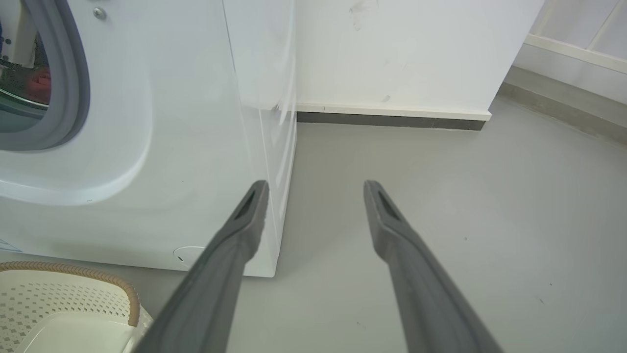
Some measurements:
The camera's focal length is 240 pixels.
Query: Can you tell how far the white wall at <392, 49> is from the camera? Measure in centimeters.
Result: 70.4cm
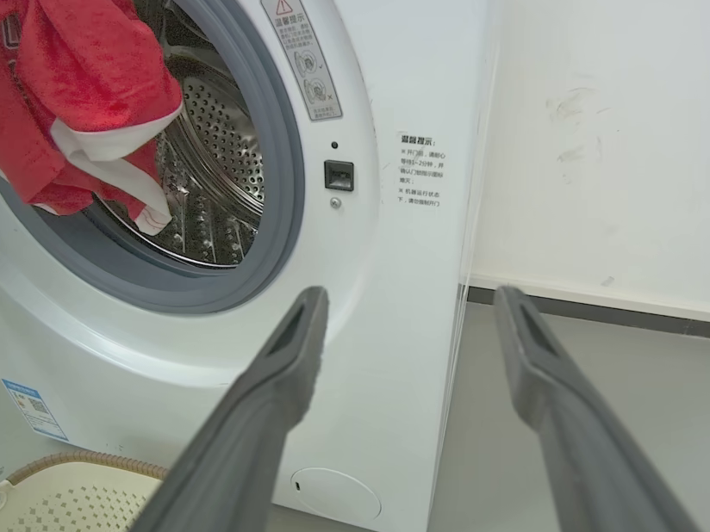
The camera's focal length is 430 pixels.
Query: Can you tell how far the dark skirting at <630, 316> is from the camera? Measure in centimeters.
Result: 87.1cm
